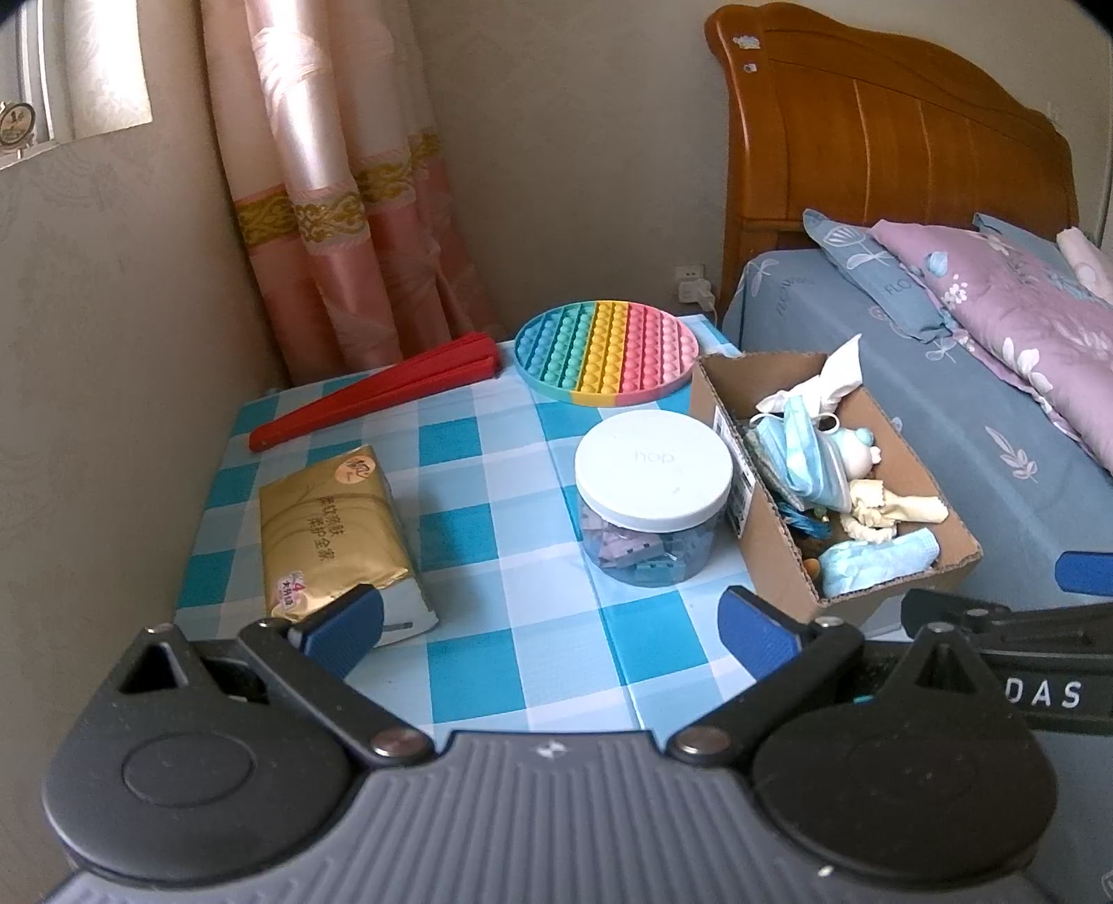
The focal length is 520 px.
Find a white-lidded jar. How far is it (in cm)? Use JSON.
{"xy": [654, 472], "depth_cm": 30.1}
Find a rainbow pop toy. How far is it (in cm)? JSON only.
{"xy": [585, 352], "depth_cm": 51.2}
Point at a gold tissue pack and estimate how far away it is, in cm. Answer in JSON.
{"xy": [330, 532], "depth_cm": 29.5}
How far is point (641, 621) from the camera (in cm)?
30.4
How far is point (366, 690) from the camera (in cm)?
27.9
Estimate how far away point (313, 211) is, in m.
0.464
